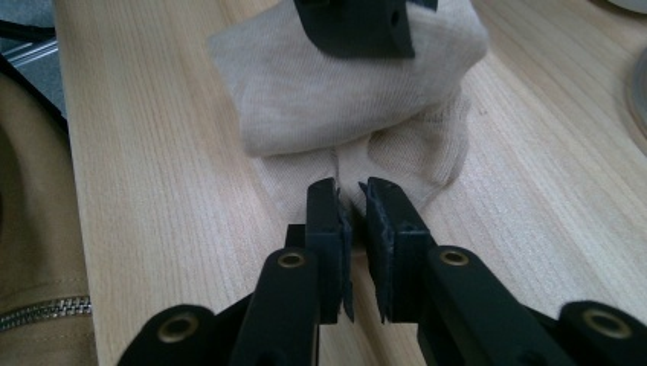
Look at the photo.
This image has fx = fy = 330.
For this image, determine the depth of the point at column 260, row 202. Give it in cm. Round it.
12 centimeters
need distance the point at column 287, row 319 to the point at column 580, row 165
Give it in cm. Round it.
12 centimeters
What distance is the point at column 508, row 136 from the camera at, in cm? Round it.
12 centimeters
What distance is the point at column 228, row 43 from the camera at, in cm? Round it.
11 centimeters
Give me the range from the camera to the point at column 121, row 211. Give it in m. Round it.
0.13 meters
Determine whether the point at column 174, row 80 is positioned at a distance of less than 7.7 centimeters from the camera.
No
